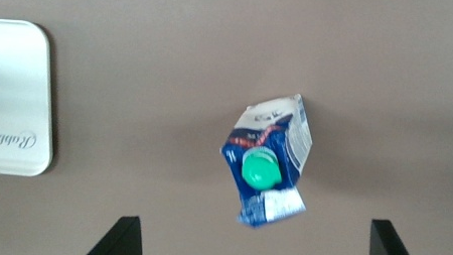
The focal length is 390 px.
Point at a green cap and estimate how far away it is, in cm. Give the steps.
Location: (261, 171)
Edge pixels: (255, 148), (265, 190)
Span in the image = √((265 - 255)² + (190 - 148)²) = 43 px
Real span ≈ 3.6 cm
Depth = focal length · real span / span in the image = 390 · 3.6 / 43 = 32.7 cm
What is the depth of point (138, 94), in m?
0.533
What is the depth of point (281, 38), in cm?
50.5
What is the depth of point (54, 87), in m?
0.541
